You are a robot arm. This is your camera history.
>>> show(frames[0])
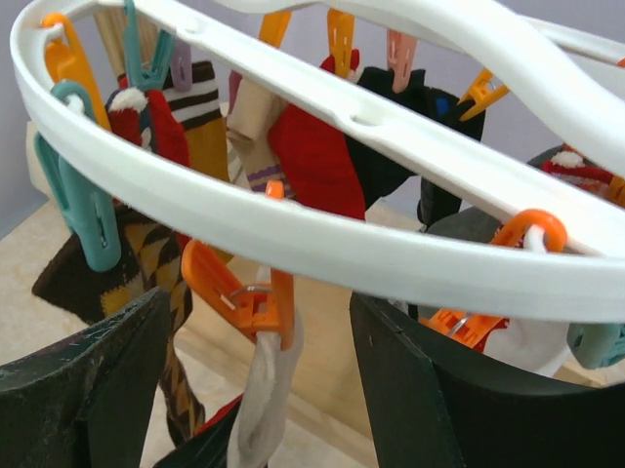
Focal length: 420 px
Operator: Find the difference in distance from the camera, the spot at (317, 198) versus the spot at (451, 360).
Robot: 353 mm
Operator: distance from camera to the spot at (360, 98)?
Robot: 145 mm
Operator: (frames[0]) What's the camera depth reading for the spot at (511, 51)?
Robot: 164 mm
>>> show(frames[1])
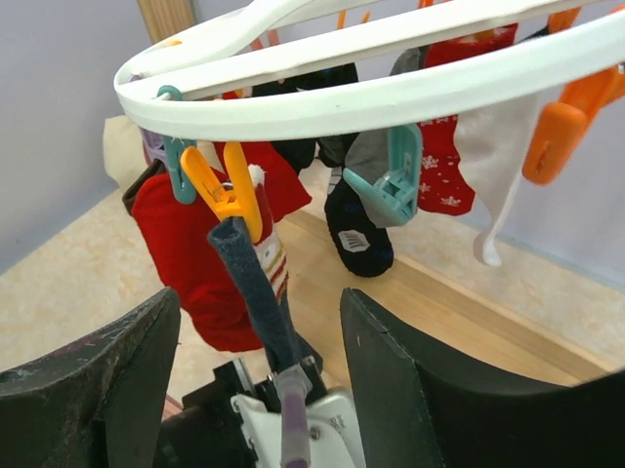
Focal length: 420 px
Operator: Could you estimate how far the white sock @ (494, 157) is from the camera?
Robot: 421 mm
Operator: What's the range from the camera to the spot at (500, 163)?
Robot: 419 mm
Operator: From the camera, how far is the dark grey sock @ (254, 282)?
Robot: 207 mm
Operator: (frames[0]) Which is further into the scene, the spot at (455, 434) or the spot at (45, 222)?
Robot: the spot at (45, 222)
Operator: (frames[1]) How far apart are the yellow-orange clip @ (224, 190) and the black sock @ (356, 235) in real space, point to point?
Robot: 430 mm
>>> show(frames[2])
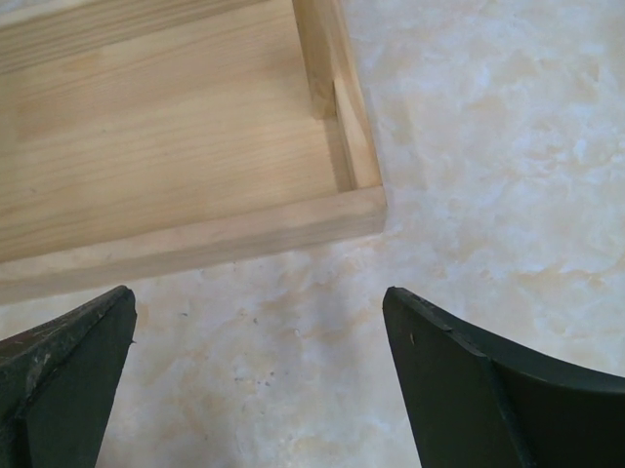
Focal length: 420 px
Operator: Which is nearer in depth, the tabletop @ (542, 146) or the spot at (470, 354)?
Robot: the spot at (470, 354)
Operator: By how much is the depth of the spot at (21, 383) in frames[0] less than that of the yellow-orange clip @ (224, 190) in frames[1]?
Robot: 142 mm
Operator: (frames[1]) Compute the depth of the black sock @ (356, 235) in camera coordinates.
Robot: 622 mm
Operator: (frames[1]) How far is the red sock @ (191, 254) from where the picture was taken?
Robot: 293 mm
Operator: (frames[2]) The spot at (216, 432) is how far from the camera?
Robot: 275 mm
